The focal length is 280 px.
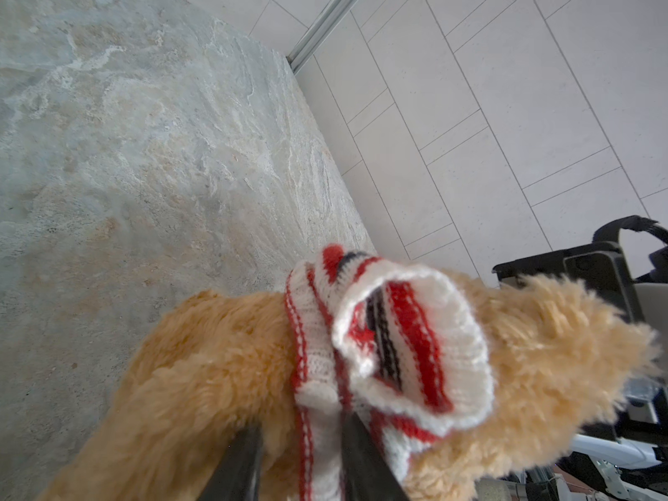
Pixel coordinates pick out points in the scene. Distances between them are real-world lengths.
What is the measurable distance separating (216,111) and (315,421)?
0.474 metres

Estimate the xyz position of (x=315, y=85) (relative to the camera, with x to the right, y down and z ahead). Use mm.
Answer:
(-59, -418, 787)

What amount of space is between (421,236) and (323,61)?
1.643ft

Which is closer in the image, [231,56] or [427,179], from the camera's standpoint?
[231,56]

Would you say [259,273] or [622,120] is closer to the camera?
[259,273]

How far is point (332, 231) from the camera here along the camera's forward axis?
22.70 inches

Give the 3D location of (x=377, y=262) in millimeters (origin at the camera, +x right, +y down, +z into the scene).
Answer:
(12, 4, 83)

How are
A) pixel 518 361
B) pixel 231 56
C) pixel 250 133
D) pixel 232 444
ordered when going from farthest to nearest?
pixel 231 56 → pixel 250 133 → pixel 518 361 → pixel 232 444

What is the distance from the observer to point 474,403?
0.075 meters

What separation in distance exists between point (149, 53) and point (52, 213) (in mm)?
277

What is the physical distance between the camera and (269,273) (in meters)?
0.390

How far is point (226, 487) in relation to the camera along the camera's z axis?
5.7 centimetres

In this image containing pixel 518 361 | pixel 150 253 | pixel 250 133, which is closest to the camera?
pixel 518 361

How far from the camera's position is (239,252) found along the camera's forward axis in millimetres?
360

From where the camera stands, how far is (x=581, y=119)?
572 mm

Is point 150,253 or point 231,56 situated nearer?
point 150,253

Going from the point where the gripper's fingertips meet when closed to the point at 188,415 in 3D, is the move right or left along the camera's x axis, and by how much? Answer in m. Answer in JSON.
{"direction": "left", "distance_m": 0.030}

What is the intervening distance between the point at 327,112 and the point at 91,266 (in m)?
0.694

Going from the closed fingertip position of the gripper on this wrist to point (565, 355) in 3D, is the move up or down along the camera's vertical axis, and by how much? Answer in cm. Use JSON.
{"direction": "up", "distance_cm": 2.4}

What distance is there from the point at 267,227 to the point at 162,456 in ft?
1.209

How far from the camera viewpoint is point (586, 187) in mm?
585

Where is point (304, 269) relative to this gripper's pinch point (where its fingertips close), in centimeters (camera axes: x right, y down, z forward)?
(0.0, -4.9, 1.8)

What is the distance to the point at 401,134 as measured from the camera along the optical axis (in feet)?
2.325

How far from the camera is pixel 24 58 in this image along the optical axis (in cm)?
24.4

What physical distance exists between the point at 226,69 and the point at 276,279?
38.2 cm

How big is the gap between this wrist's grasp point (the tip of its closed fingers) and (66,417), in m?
0.206

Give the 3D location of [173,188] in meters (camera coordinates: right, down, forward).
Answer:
(-0.195, -0.069, 0.318)
